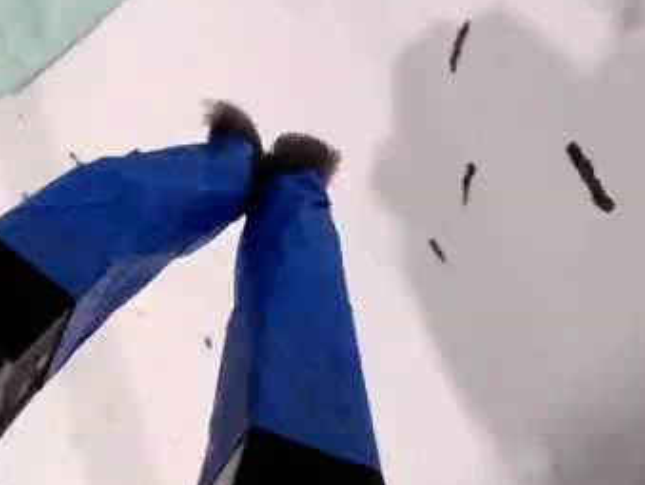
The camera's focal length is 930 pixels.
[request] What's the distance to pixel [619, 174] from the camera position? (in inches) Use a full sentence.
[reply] Seen from the camera, pixel [619, 174] lies at a depth of 7.6 in.
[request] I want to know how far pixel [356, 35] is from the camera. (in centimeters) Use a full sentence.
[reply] The depth of pixel [356, 35] is 23.0 cm.
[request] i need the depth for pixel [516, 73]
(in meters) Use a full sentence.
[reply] From where the picture was taken, pixel [516, 73] is about 0.206 m away.
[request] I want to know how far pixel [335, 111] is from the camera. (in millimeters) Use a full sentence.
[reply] Pixel [335, 111] lies at roughly 236 mm from the camera.
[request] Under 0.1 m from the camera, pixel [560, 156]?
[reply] nope
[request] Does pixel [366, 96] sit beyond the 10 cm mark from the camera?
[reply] yep
